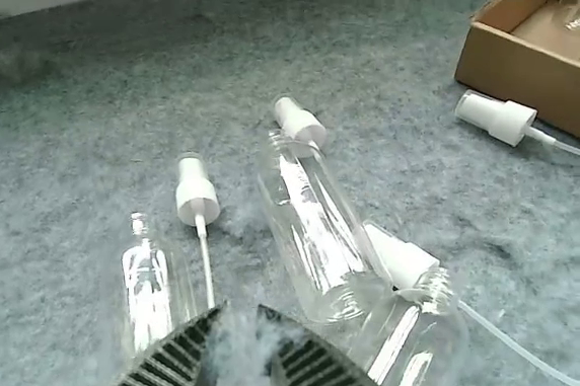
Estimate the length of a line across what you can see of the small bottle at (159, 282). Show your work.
Real size ≈ 3.4 cm
Edge pixels: (125, 284), (190, 282)
Size in pixels = sqrt((190 - 125)^2 + (284 - 282)^2) = 65 px
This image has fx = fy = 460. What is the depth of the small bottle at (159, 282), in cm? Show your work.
Distance = focal length * real size / size in pixels = 460 * 3.4 / 65 = 24.1 cm
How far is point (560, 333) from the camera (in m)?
0.21
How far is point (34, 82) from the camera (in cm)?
33.3
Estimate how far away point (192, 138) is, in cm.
29.5
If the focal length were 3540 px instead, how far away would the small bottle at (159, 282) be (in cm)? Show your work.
Distance = focal length * real size / size in pixels = 3540 * 3.4 / 65 = 185.2 cm
